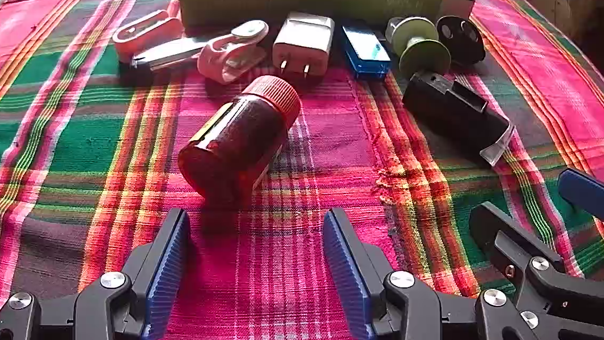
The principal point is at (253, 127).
**Compute the position of the white charger relative to the camera in mm. Axis convention: x right, y down, z forward.**
26, -49, 181

**Where is the red-capped jar located with respect to the camera? Answer as x, y, z in mm, with axes x right, y down, z forward.**
-11, 10, 116

